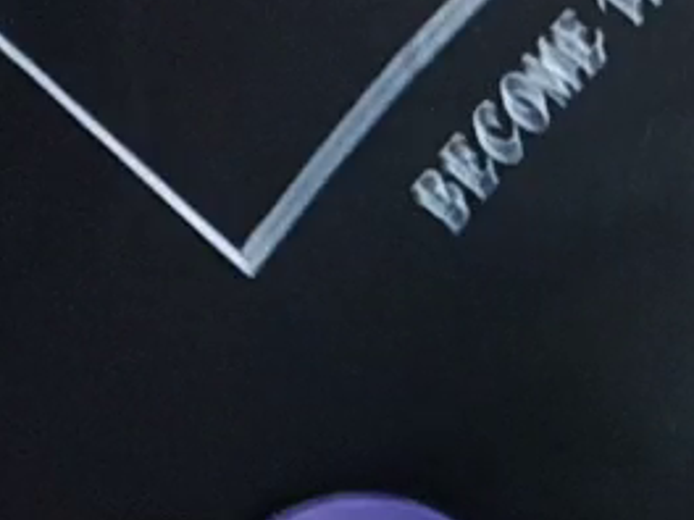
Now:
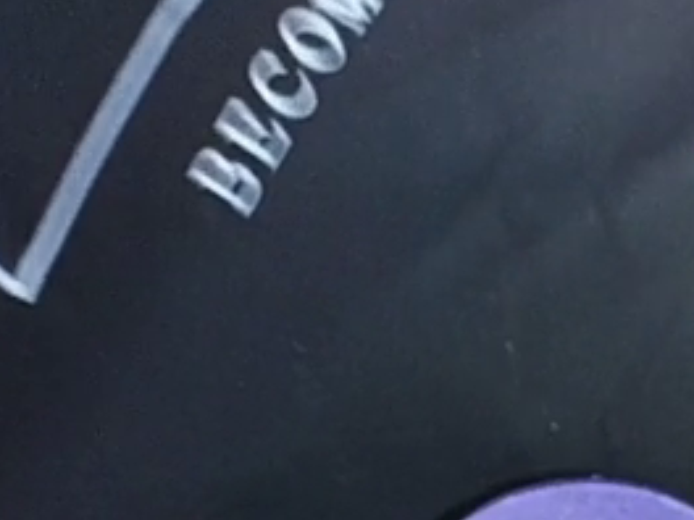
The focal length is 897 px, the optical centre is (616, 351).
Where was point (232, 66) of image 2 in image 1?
[458, 111]
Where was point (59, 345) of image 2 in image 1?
[268, 316]
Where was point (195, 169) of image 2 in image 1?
[416, 189]
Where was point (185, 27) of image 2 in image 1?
[418, 75]
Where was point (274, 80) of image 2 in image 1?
[491, 129]
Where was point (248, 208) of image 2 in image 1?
[456, 228]
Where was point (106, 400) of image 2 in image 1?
[306, 363]
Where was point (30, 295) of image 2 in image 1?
[251, 270]
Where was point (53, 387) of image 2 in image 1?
[258, 346]
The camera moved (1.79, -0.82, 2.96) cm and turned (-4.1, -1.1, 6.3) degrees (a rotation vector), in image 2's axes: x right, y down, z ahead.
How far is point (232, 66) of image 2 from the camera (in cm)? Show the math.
In image 1: (458, 111)
Lens distortion: too large to triangulate
Depth by eye ≈ 8.9 cm
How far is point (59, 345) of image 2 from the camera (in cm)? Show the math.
In image 1: (268, 316)
Lens distortion: too large to triangulate
Depth by eye ≈ 9.2 cm
